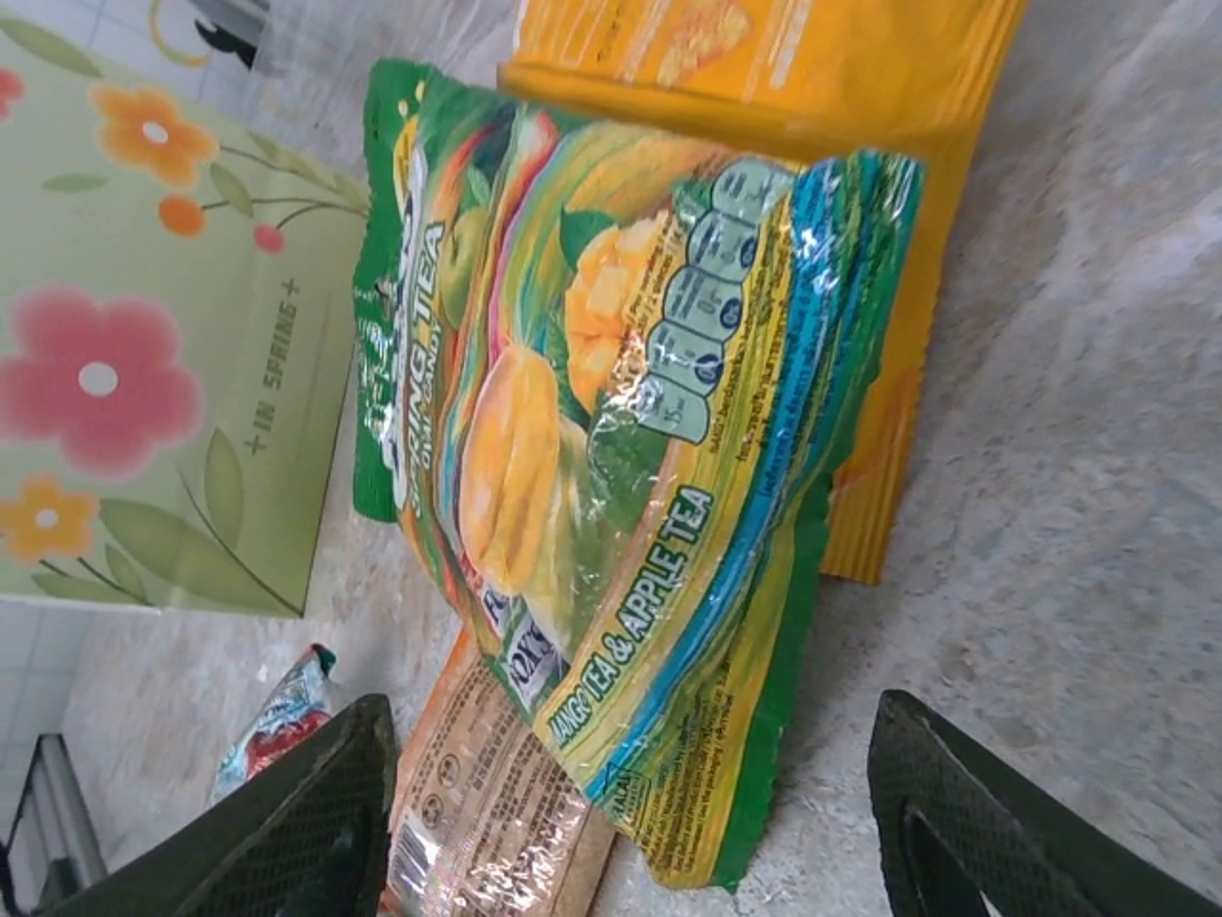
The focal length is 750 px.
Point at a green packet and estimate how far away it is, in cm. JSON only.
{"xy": [621, 323], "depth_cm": 11.2}
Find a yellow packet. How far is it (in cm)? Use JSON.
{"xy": [808, 81], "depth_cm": 11.8}
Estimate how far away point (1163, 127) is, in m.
0.121
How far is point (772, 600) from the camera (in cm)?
11.5
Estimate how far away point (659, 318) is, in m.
0.107
